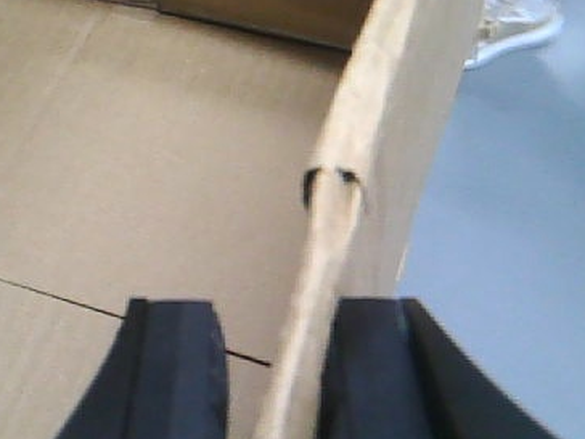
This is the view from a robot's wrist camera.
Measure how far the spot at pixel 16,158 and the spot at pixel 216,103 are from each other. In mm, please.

89 mm

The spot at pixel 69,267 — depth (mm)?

302 mm

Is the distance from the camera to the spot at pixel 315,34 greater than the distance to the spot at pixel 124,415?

Yes

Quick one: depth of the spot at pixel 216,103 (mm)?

355 mm

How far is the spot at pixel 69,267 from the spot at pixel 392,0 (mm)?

208 mm

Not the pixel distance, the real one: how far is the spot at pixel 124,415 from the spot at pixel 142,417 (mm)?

2 mm

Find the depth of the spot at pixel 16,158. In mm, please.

327 mm

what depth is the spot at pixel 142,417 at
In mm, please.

88 mm

